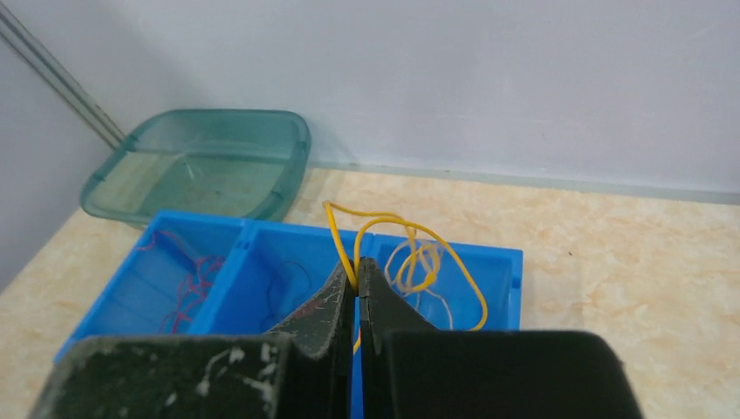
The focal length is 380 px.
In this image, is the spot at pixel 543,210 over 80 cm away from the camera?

No

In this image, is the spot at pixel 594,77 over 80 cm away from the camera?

No

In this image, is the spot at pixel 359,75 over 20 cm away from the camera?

Yes

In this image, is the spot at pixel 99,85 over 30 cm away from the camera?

Yes

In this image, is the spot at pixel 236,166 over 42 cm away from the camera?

Yes

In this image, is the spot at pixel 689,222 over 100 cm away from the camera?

No

